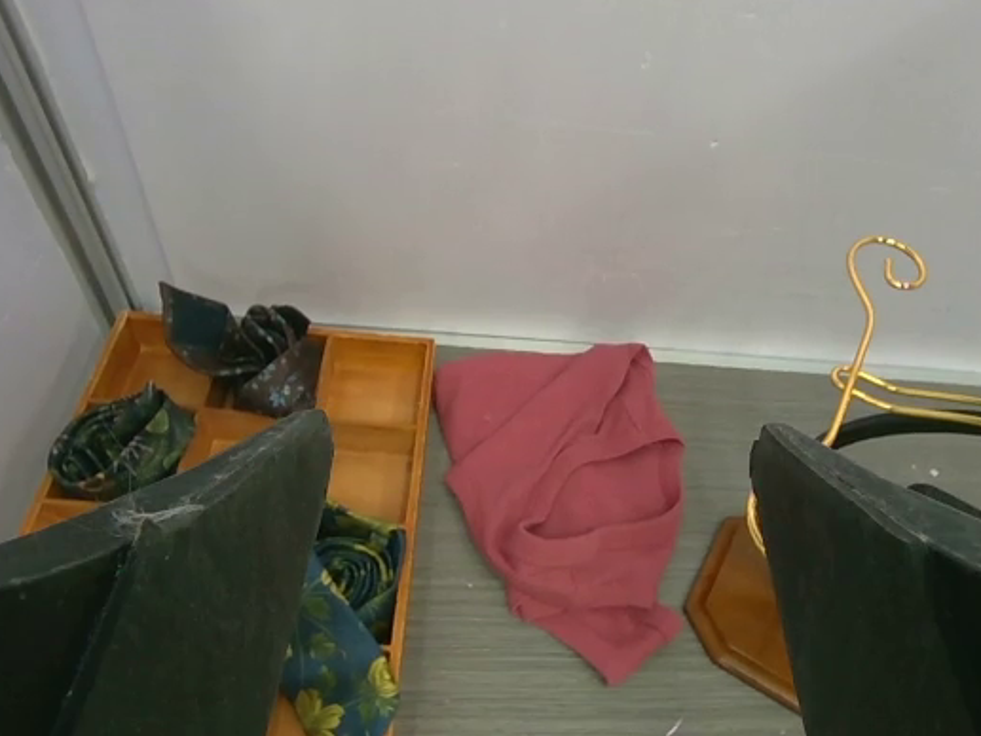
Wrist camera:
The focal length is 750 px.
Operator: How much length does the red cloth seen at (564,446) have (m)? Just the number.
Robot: 0.261
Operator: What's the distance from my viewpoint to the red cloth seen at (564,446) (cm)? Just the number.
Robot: 61.3
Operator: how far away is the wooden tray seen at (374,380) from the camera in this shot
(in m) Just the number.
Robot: 0.655
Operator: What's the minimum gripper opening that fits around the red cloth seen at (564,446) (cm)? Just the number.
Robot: 17.5
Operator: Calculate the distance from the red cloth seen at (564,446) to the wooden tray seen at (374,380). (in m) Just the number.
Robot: 0.179
